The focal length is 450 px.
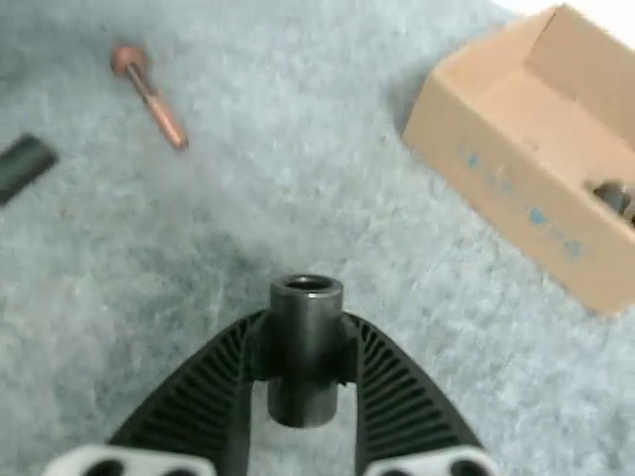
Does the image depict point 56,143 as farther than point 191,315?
Yes

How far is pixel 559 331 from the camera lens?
0.228 metres

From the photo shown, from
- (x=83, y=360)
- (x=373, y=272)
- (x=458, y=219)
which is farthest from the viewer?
(x=458, y=219)

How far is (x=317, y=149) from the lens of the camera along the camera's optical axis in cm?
26.1

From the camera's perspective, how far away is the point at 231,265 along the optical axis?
210 millimetres

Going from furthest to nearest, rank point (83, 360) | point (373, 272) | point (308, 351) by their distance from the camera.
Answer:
point (373, 272)
point (83, 360)
point (308, 351)

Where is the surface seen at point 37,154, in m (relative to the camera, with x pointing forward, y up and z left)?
(0.212, 0.040, 0.138)

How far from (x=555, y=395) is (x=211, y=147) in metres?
0.212

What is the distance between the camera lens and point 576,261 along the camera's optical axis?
23.0 cm

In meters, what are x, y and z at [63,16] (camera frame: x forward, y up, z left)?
(0.278, 0.138, 0.166)

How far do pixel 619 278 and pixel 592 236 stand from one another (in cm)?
2.4

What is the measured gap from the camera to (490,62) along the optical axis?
0.954ft

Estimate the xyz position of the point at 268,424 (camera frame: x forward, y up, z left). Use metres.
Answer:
(0.177, -0.074, 0.024)

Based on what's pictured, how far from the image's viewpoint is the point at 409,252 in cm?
23.5

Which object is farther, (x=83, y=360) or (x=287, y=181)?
(x=287, y=181)

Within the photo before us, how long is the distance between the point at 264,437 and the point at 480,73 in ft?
0.826

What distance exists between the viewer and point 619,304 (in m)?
0.224

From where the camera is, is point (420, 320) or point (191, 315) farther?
point (420, 320)

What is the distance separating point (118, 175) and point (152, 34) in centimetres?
11.6

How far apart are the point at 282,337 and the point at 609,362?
0.195 meters

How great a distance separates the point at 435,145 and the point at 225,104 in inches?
4.94

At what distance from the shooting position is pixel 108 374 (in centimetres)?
17.5

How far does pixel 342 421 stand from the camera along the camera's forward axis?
0.183m
